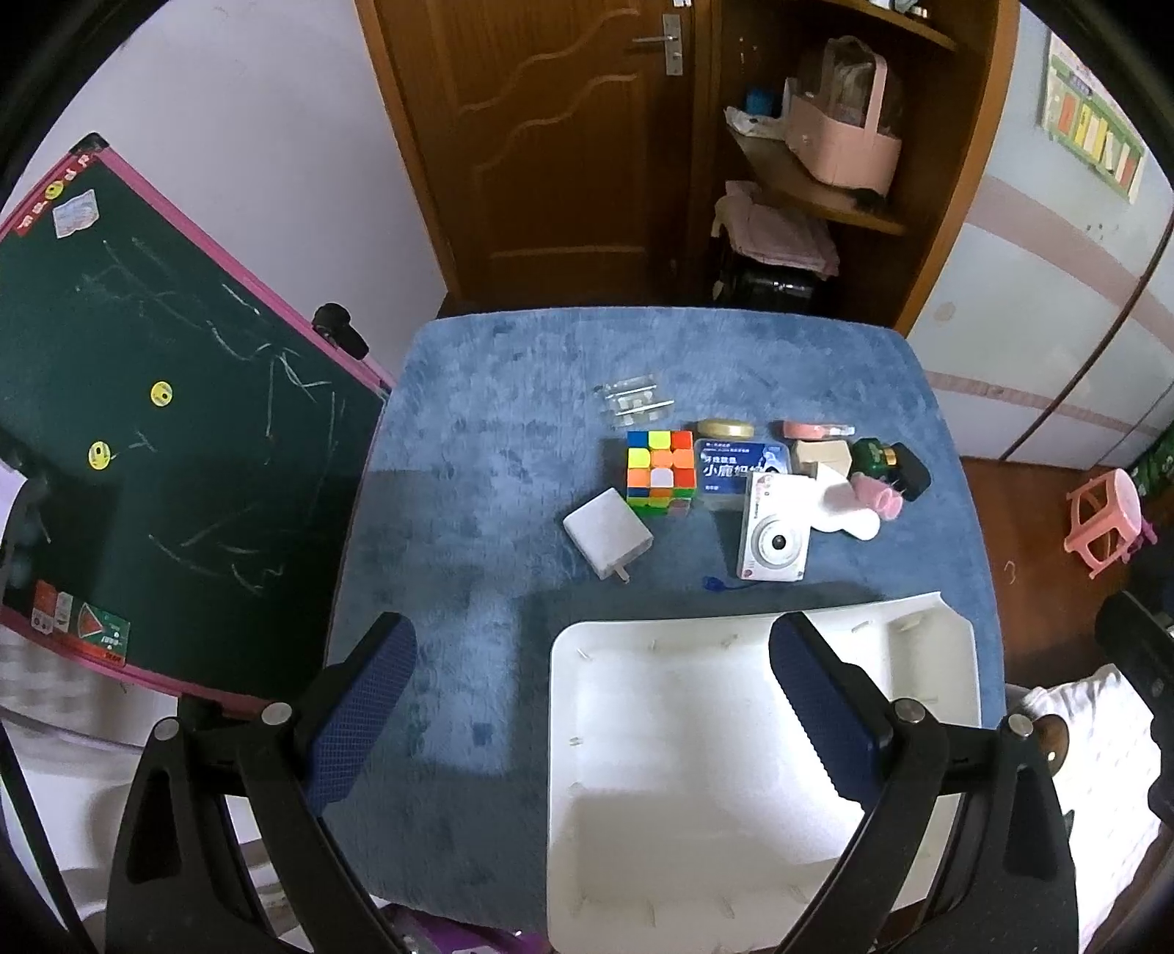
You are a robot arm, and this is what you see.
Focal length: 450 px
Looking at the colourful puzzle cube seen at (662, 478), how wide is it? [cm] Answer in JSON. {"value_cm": 5.2}
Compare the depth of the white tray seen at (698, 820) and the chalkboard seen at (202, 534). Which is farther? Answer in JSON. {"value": "chalkboard"}
